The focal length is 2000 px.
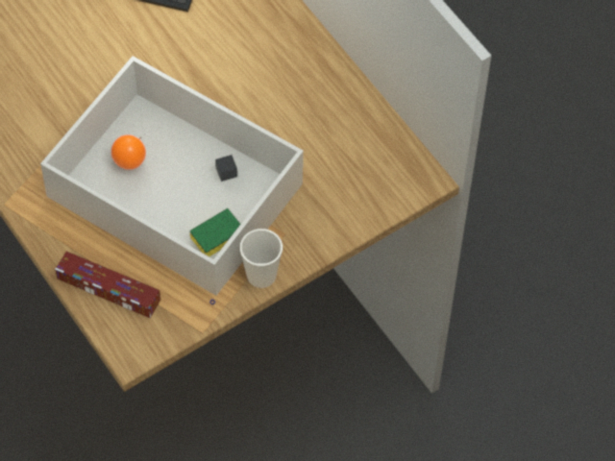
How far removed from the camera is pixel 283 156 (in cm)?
387.2

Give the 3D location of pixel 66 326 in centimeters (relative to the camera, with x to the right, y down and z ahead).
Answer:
(-57.6, 22.9, 479.4)

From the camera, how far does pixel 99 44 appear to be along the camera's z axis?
409.7cm

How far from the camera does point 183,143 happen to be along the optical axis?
3.972m

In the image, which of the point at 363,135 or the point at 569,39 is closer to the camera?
the point at 363,135

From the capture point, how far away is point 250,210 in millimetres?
3895

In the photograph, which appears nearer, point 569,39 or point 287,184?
point 287,184

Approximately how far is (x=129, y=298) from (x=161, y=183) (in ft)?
0.927

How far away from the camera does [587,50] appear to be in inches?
205.63

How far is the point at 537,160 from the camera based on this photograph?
5048mm

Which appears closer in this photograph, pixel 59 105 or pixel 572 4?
pixel 59 105

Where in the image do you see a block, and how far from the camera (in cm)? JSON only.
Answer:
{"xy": [226, 168], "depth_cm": 390.3}

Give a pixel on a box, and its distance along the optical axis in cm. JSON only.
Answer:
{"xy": [108, 284], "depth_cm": 376.5}

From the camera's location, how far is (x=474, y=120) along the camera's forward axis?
3718mm

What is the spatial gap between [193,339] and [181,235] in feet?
0.736

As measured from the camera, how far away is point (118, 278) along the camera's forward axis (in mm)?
3772

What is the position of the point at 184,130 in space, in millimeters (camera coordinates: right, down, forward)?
(-244, -200, 3988)

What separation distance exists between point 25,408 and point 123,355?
1013 millimetres

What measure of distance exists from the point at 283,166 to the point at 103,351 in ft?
1.677
